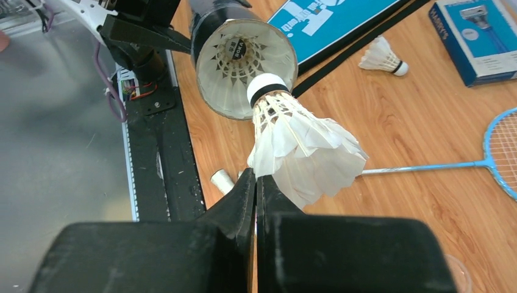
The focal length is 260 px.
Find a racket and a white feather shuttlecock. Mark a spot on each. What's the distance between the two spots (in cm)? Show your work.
Racket: at (500, 141), depth ≈ 43.5 cm
White feather shuttlecock: at (307, 152), depth ≈ 12.0 cm
Gap in the image plane ≈ 38.7 cm
Depth gap = 43.5 - 12.0 = 31.5 cm
Distance = √(gap in the image plane² + depth gap²) = √(38.7² + 31.5²) = 49.9 cm
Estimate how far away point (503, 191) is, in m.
0.41
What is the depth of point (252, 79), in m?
0.18
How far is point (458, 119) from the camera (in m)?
0.46
